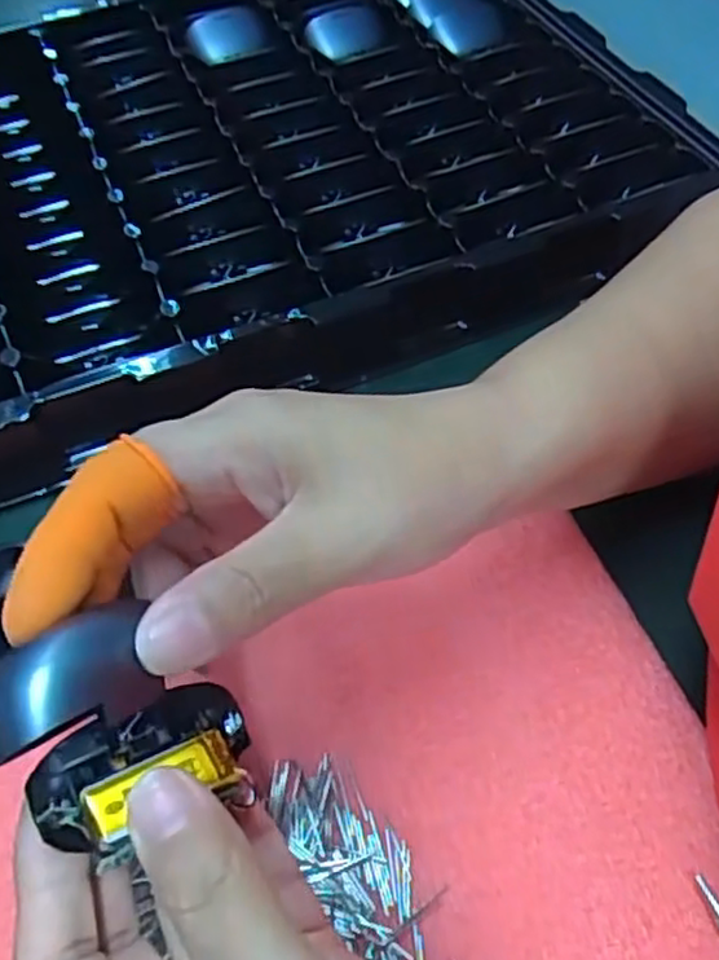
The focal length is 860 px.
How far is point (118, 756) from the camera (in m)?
0.202
